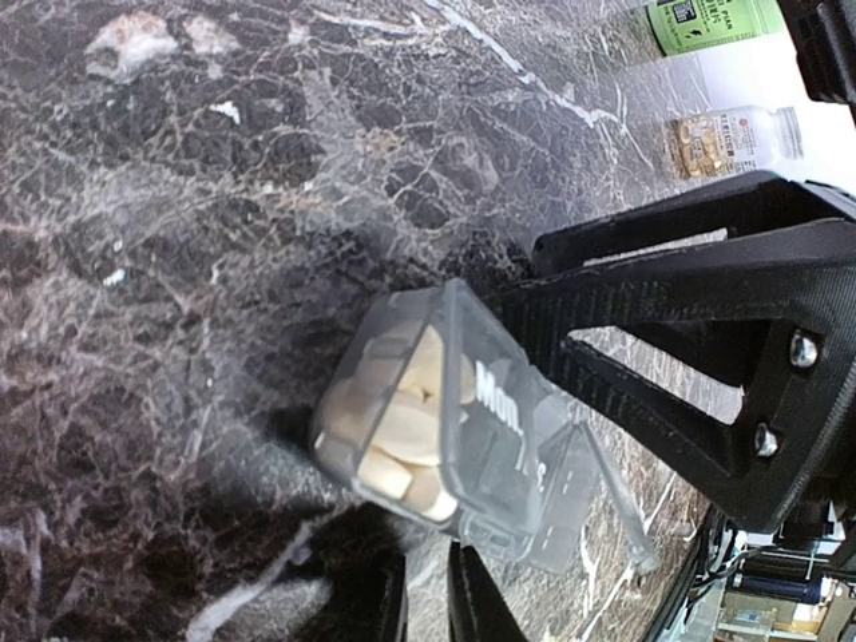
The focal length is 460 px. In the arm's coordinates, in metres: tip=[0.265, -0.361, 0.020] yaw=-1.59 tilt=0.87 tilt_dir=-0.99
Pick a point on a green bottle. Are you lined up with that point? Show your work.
Green bottle: pixel (688, 26)
Going straight down, the gripper lands at: (402, 554)
Offset right in the image ≈ 0.262 m
Offset up in the image ≈ 0.283 m
Image right, in the arm's axes = (cos(yaw), sin(yaw)) = (cos(-1.59), sin(-1.59)) = (-0.019, -1.000)
Image up, in the arm's axes = (-sin(yaw), cos(yaw)) = (1.000, -0.019)
Move = offset right · image right + offset up · image up = 0.262 · (-0.019, -1.000) + 0.283 · (1.000, -0.019) = (0.278, -0.267) m
Goal = tip + move = (0.265, -0.361) + (0.278, -0.267) = (0.543, -0.628) m
Length of the move = √(0.278² + (-0.267)²) = 0.385 m
Lined up (within 0.02 m)? 0.385 ≥ 0.02, so no
